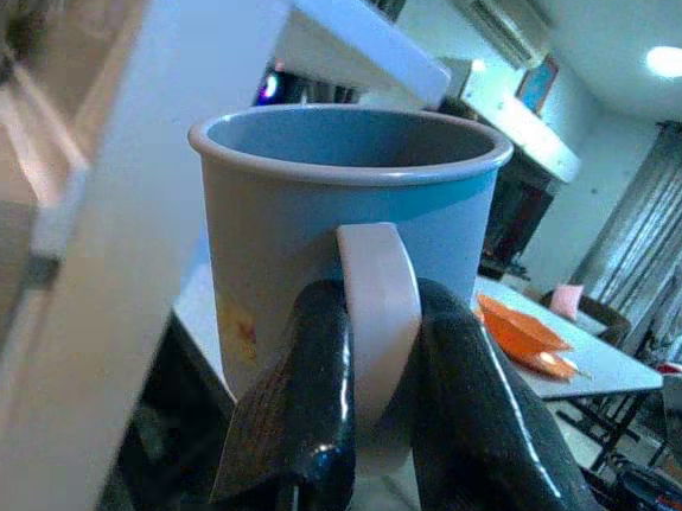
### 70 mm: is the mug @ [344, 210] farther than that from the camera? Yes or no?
Yes

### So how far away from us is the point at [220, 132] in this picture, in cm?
13.2 cm

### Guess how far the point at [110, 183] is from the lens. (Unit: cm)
34.4 cm

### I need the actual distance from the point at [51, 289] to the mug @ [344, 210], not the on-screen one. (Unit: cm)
34.6 cm

